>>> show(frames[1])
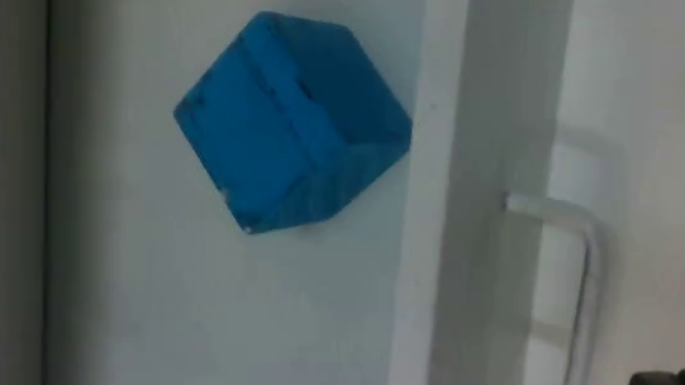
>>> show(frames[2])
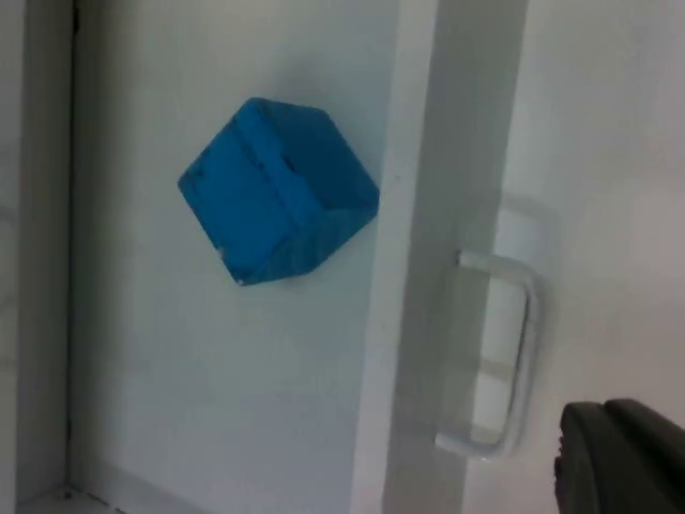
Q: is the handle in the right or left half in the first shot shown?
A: right
